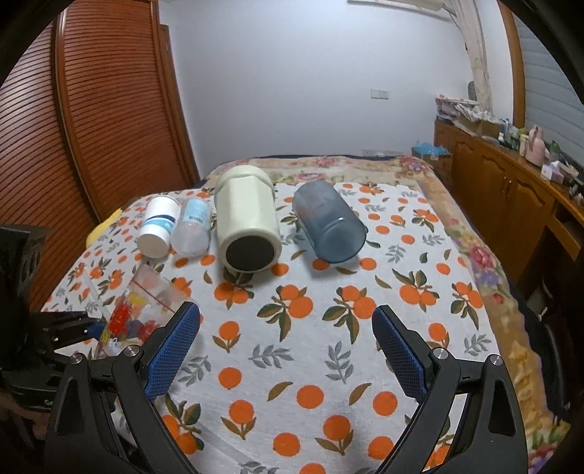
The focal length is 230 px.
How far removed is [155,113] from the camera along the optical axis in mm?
948

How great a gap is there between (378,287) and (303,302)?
8.2 centimetres

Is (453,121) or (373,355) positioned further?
(453,121)

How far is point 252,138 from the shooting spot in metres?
2.055

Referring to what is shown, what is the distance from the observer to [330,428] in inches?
4.78

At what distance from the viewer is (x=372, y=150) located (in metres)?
1.955

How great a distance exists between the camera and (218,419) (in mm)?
131

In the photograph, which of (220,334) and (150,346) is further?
(220,334)

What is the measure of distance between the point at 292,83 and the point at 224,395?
2169 millimetres

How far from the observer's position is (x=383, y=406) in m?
0.128

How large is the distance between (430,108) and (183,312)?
2416 millimetres

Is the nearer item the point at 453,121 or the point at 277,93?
the point at 453,121

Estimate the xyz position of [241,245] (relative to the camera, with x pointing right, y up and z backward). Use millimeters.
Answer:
(-46, -4, -227)

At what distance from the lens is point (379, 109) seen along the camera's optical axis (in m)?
1.687

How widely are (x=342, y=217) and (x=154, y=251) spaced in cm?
26.1

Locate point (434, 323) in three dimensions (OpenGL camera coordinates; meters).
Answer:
(0.145, -0.081, -0.174)

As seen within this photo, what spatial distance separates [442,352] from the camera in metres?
0.065

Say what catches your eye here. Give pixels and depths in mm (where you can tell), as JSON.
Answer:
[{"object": "orange-print cloth", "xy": [292, 328], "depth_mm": 198}, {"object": "clear plastic cup", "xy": [192, 228]}, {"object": "cream mug", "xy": [246, 222], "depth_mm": 222}, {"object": "white paper cup", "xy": [159, 226], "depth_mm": 284}, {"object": "blue tumbler", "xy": [329, 222], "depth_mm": 232}]
